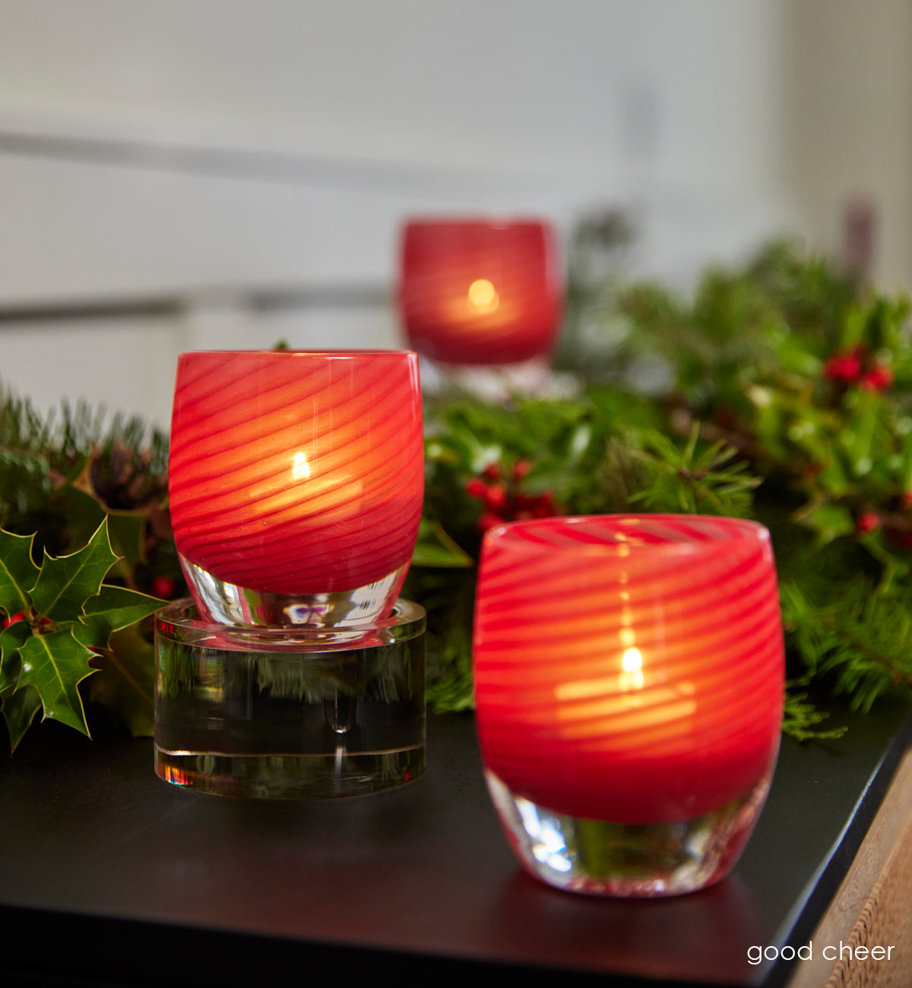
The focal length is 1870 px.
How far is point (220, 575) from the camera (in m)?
0.510
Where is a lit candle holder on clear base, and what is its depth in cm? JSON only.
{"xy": [293, 576], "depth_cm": 50.6}
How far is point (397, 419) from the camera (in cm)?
50.8
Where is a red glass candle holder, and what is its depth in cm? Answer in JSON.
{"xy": [628, 695], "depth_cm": 42.9}
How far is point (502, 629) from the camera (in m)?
0.438
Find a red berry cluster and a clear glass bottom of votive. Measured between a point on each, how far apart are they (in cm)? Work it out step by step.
Red berry cluster: at (509, 496), depth ~ 64.3 cm
Clear glass bottom of votive: at (625, 847), depth ~ 43.6 cm
Difference across the image ~ 8.4 cm
Depth difference = 64.3 - 43.6 = 20.7 cm
Straight-line distance = sqrt(difference across the image**2 + depth difference**2) = sqrt(8.4**2 + 20.7**2) = 22.3 cm
